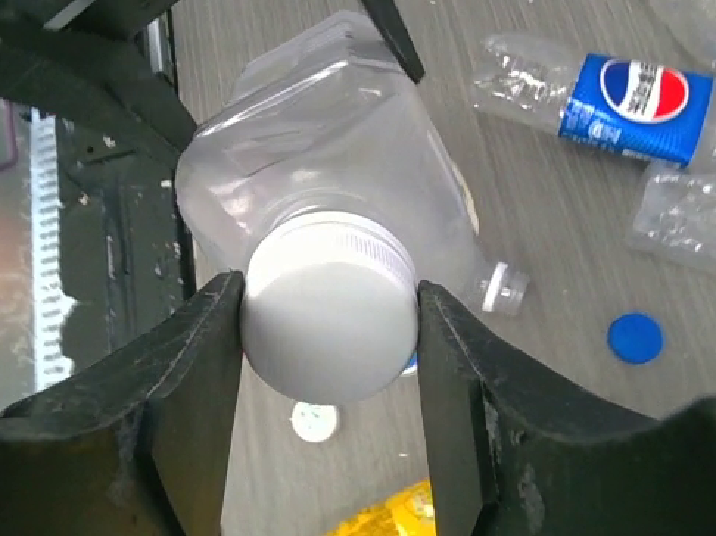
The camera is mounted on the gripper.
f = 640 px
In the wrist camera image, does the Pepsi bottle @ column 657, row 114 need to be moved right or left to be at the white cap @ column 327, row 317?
left
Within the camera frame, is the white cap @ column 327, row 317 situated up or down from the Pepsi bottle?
down
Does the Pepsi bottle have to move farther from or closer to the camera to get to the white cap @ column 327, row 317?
closer
